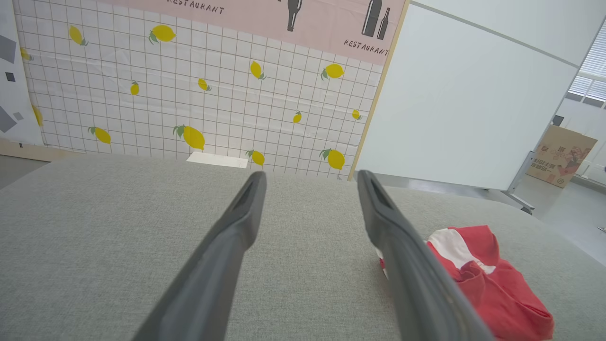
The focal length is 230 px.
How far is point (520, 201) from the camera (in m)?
1.331
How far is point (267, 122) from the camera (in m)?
0.901
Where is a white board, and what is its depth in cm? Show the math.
Pixel: (474, 90)
Opposite edges: (443, 181), (494, 35)
Size in the image = √((494 − 443)² + (181 − 35)²) = 155 px
Real size ≈ 74.7 cm
Distance from the camera = focal length × real size / size in the image = 230 × 74.7 / 155 = 110.8 cm
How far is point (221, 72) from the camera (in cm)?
80.5
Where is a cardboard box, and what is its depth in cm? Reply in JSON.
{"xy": [558, 152], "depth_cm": 185.0}
